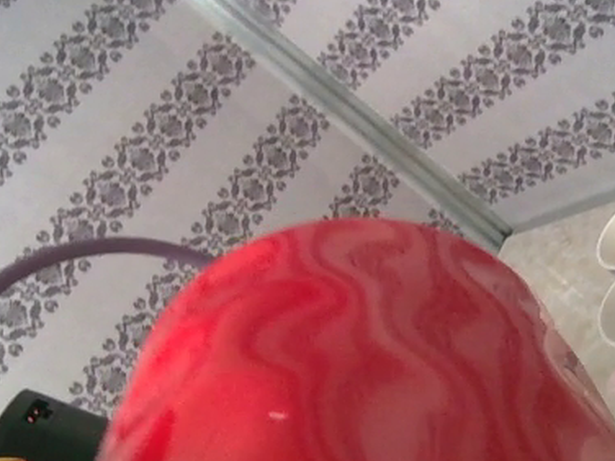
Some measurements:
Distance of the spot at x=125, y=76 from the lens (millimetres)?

846 millimetres from the camera.

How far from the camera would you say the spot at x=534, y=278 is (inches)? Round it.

The depth is 31 inches.

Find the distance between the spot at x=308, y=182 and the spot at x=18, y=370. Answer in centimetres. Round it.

Looks like 43 centimetres.

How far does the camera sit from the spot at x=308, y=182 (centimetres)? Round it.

Approximately 91 centimetres.

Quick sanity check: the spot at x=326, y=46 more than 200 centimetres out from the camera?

No.

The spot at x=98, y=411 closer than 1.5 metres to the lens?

Yes.

